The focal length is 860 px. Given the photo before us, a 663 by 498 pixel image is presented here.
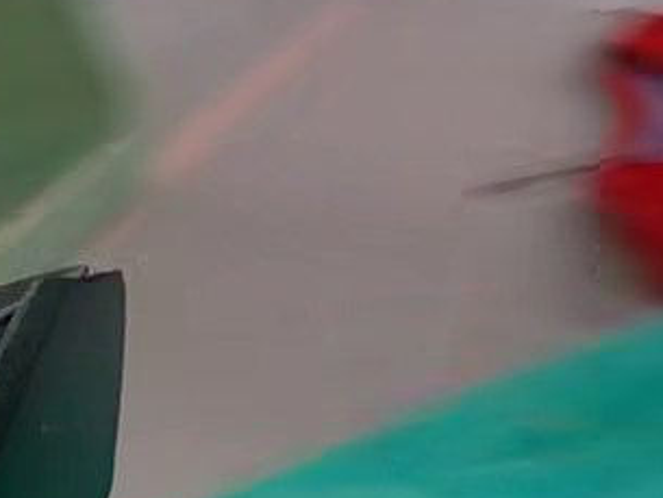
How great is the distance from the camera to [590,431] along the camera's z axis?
255 mm

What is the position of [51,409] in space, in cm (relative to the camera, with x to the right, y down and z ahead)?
(-2.4, 1.4, 7.2)

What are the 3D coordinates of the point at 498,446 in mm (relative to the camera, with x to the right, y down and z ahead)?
(50, 59, 258)

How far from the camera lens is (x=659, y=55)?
451 millimetres

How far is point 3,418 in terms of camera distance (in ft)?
0.210

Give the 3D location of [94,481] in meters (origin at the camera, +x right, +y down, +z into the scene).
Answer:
(-0.024, 0.023, 0.086)

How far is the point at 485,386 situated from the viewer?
0.284m

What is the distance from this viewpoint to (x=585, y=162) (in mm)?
397

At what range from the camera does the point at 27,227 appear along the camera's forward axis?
14.91 inches

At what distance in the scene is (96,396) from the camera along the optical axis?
0.286 feet

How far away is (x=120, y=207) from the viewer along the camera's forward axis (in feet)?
1.430

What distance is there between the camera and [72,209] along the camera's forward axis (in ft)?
1.313
